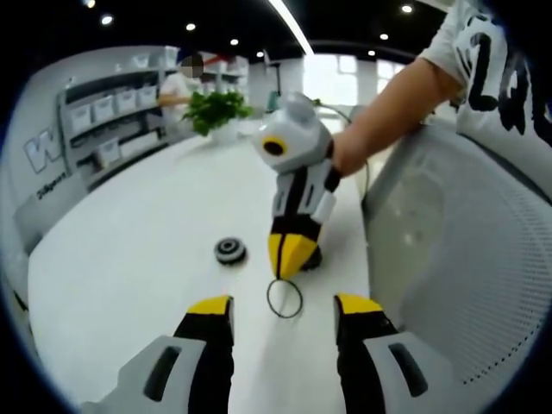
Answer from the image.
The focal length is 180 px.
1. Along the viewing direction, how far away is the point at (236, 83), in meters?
3.360
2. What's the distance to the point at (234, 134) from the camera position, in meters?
0.862
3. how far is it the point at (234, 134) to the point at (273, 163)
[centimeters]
76.9
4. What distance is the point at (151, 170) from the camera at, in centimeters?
65.9
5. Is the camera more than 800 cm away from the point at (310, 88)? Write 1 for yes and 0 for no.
0
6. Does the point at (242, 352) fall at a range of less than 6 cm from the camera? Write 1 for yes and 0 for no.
0
